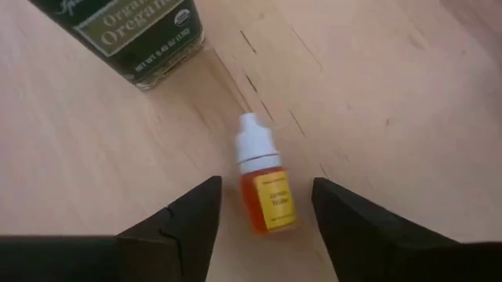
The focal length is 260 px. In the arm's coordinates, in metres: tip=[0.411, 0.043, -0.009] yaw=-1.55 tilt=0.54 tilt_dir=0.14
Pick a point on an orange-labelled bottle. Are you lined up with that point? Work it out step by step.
Orange-labelled bottle: at (269, 203)
Going straight down, the gripper lands at: (273, 185)
Gap right in the image ≈ -0.002 m
Gap up in the image ≈ -0.006 m
Image right, in the arm's axes = (cos(yaw), sin(yaw)) = (cos(-1.55), sin(-1.55)) = (0.021, -1.000)
Image up, in the arm's axes = (-sin(yaw), cos(yaw)) = (1.000, 0.021)
Move = gap right × image right + gap up × image up = -0.002 × (0.021, -1.000) + (-0.006) × (1.000, 0.021) = (-0.006, 0.002) m
New position = tip + move = (0.411, 0.043) + (-0.006, 0.002) = (0.405, 0.045) m
Length of the move = √((-0.006)² + 0.002²) = 0.006 m
Lined up (within 0.02 m)? 0.006 < 0.02, so yes
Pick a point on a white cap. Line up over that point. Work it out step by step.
White cap: at (253, 140)
Going straight down, the gripper lands at: (273, 185)
Gap right in the image ≈ -0.009 m
Gap up in the image ≈ 0.018 m
Image right, in the arm's axes = (cos(yaw), sin(yaw)) = (cos(-1.55), sin(-1.55)) = (0.021, -1.000)
Image up, in the arm's axes = (-sin(yaw), cos(yaw)) = (1.000, 0.021)
Move = gap right × image right + gap up × image up = -0.009 × (0.021, -1.000) + 0.018 × (1.000, 0.021) = (0.018, 0.009) m
New position = tip + move = (0.411, 0.043) + (0.018, 0.009) = (0.429, 0.052) m
Length of the move = √(0.018² + 0.009²) = 0.02012 m
Lined up already (within 0.02 m)? 0.02012 ≥ 0.02, so no
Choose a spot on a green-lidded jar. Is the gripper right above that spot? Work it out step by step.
Green-lidded jar: at (142, 34)
Going straight down, the gripper lands at: (273, 185)
Gap right in the image ≈ -0.046 m
Gap up in the image ≈ 0.052 m
Image right, in the arm's axes = (cos(yaw), sin(yaw)) = (cos(-1.55), sin(-1.55)) = (0.021, -1.000)
Image up, in the arm's axes = (-sin(yaw), cos(yaw)) = (1.000, 0.021)
Move = gap right × image right + gap up × image up = -0.046 × (0.021, -1.000) + 0.052 × (1.000, 0.021) = (0.051, 0.047) m
New position = tip + move = (0.411, 0.043) + (0.051, 0.047) = (0.462, 0.090) m
Length of the move = √(0.051² + 0.047²) = 0.069 m
Lined up (within 0.02 m)? 0.069 ≥ 0.02, so no
